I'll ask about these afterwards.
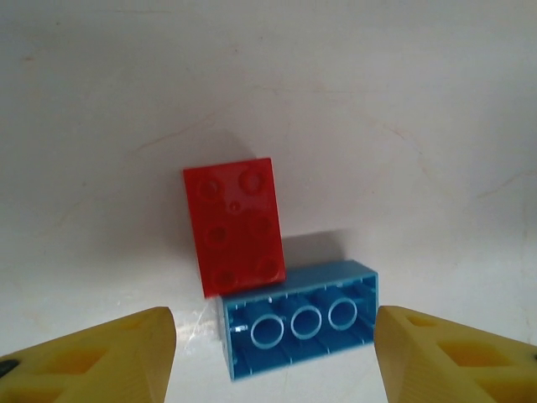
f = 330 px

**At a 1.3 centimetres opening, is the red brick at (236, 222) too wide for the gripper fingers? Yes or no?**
Yes

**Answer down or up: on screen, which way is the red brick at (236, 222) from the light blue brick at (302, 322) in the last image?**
up

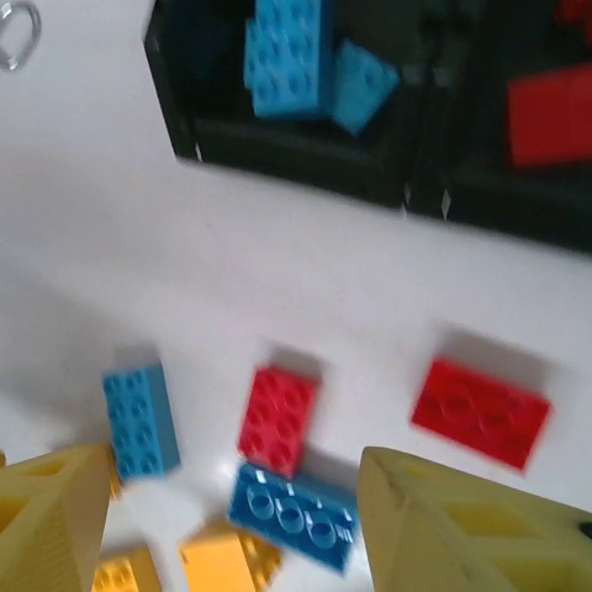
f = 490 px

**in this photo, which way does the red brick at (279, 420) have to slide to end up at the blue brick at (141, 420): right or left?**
left

